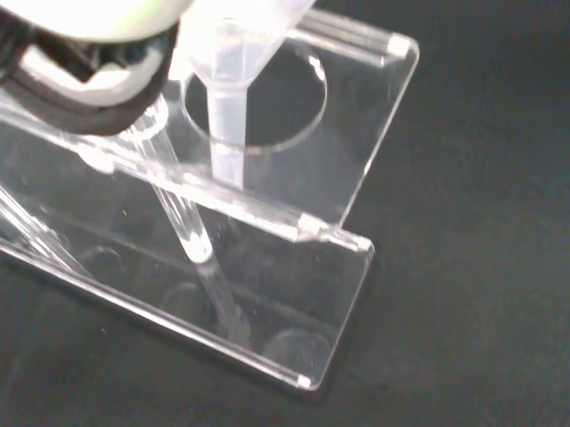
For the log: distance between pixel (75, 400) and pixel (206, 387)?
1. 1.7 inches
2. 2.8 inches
2. 2.8 inches
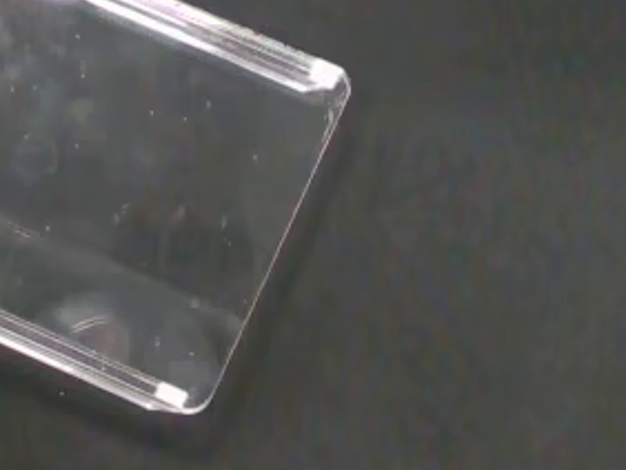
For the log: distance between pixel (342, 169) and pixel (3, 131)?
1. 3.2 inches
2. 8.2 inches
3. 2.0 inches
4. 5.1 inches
1. 3.2 inches
